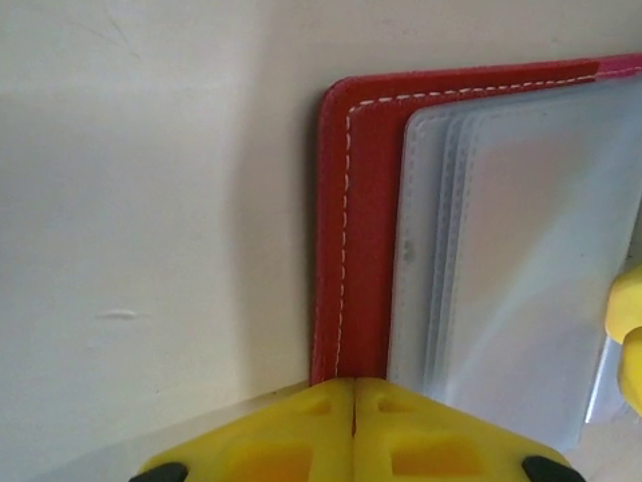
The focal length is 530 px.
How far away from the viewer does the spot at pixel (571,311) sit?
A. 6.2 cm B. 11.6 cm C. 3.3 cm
B
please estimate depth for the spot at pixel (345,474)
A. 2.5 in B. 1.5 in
A
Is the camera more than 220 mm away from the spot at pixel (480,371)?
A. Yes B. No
B
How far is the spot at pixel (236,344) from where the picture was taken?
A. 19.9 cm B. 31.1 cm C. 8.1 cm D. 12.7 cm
C
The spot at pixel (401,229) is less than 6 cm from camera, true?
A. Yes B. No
B
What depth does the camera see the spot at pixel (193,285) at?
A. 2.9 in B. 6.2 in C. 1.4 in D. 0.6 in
A
